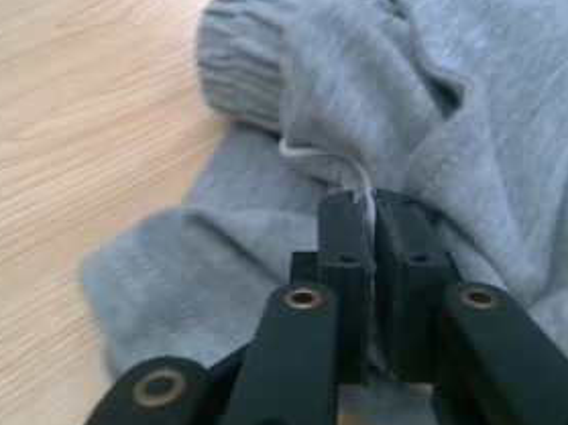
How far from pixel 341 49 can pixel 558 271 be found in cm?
8.4

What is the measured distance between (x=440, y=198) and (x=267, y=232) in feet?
0.158

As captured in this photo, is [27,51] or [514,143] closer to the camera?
[514,143]

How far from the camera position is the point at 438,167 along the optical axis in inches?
3.80

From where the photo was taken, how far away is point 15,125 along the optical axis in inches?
6.77

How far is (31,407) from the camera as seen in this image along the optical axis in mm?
123

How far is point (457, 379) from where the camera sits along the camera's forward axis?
0.224 feet

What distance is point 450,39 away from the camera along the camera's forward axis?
12.5cm

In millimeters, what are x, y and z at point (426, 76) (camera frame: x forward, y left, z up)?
(119, -40, 38)

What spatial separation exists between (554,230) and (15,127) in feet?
0.602

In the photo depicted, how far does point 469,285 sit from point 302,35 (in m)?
0.090

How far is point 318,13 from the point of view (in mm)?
137

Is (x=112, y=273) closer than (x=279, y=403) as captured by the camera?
No

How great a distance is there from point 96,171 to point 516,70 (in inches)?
5.48

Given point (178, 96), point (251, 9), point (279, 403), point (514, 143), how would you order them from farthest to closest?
point (178, 96), point (251, 9), point (514, 143), point (279, 403)

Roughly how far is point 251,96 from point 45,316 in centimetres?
9.3

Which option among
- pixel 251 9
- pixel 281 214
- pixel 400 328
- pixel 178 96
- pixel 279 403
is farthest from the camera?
pixel 178 96

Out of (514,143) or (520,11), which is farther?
(520,11)

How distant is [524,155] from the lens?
0.106 m

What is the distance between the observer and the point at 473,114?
0.098m

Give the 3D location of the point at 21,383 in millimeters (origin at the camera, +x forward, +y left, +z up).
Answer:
(126, 71, -46)

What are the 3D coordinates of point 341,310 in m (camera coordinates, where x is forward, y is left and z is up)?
(0.078, -0.010, -0.017)

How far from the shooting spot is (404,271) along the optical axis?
7.6 cm
